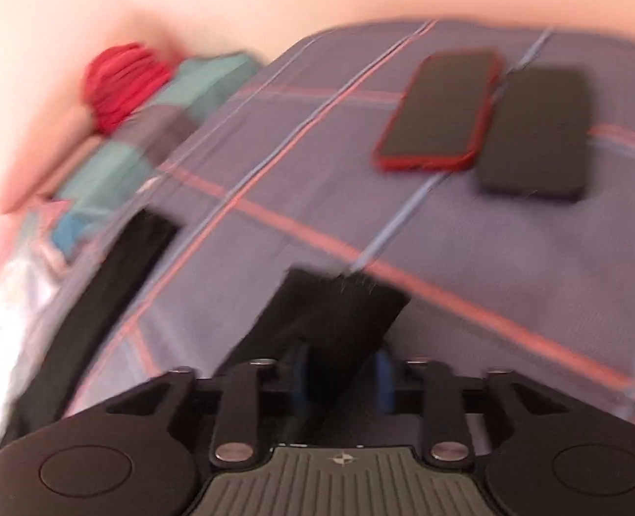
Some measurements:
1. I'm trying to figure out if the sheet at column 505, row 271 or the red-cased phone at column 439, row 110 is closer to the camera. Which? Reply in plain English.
The sheet is nearer.
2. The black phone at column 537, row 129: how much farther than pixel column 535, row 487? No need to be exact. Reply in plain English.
Close to 0.16 m.
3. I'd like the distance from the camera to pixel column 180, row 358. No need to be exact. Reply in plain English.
Close to 0.22 m.
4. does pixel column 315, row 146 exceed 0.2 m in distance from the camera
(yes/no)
Yes
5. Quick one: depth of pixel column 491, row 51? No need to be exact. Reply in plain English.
Roughly 0.28 m from the viewpoint.
